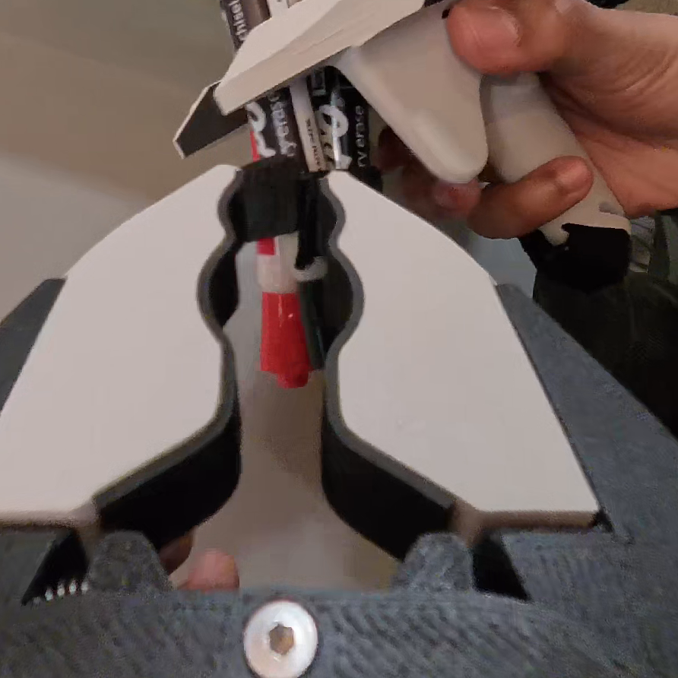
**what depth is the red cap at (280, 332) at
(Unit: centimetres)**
About 17.3cm from the camera.

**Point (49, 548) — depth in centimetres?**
About 6.3cm from the camera.

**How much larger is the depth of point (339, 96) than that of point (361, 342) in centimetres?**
6.7cm behind.

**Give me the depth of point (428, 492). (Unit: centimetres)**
It's about 7.1cm away.

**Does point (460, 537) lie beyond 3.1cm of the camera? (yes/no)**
yes

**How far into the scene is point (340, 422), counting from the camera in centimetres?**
That's 7.7cm.

